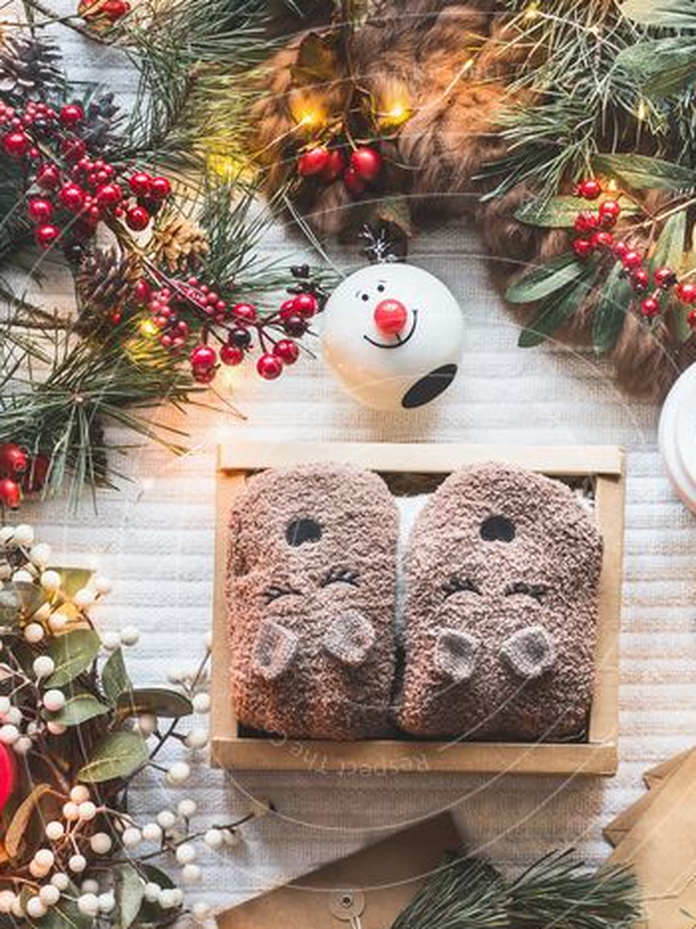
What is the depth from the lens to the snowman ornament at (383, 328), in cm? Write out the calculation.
Edge pixels: (392, 262), (392, 410)
Physical size parallel to the image plane ~ 8.6 cm
Size in pixels = 410 - 262 = 148 px
Focal length ~ 1330 px
Distance from the camera = focal length * physical size / size in pixels = 1330 * 8.6 / 148 = 77.3 cm
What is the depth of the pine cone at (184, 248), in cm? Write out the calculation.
Edge pixels: (180, 216), (180, 274)
Physical size parallel to the image plane ~ 3.5 cm
Size in pixels = 274 - 216 = 58 px
Distance from the camera = focal length * physical size / size in pixels = 1330 * 3.5 / 58 = 80.3 cm
